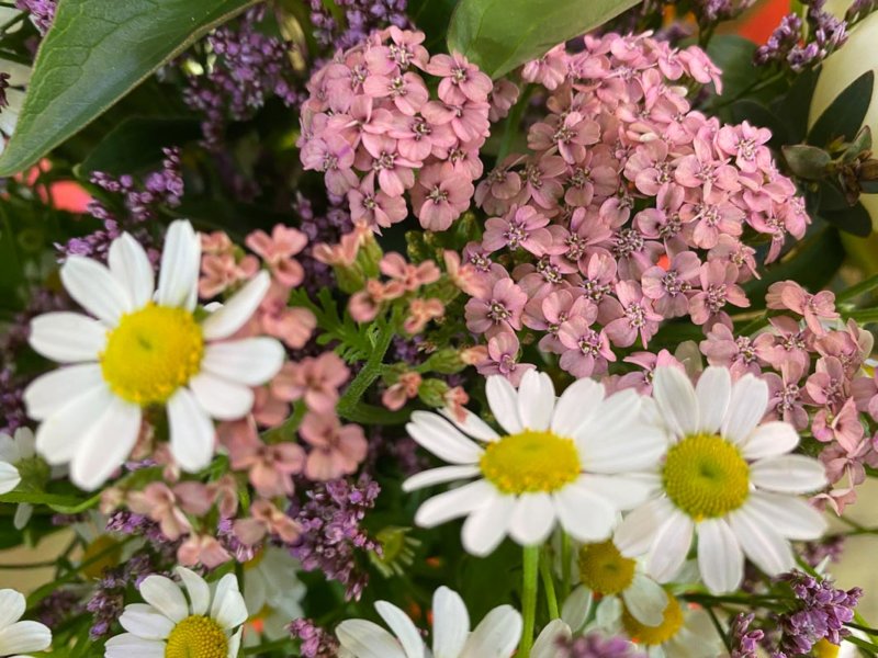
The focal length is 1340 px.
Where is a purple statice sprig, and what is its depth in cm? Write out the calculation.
Location: (336, 531)
Endpoints: (338, 479), (347, 598)
Size in pixels = √((347 - 338)² + (598 - 479)²) = 119 px
True size ≈ 1.4 cm
Depth = focal length × true size / size in pixels = 1340 × 1.4 / 119 = 15.8 cm
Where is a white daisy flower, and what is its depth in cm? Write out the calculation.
Location: (143, 359)
Endpoints: (37, 444), (266, 273)
Size in pixels = √((266 - 37)² + (444 - 273)²) = 286 px
True size ≈ 2.5 cm
Depth = focal length × true size / size in pixels = 1340 × 2.5 / 286 = 11.7 cm
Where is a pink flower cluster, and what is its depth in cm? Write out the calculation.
Location: (621, 208)
Endpoints: (486, 373), (717, 70)
Size in pixels = √((717 - 486)² + (373 - 70)²) = 381 px
True size ≈ 4.2 cm
Depth = focal length × true size / size in pixels = 1340 × 4.2 / 381 = 14.8 cm
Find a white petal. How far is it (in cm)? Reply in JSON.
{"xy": [105, 444], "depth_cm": 11.4}
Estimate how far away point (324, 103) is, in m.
0.145
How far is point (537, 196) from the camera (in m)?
0.148
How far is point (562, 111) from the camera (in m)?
0.153
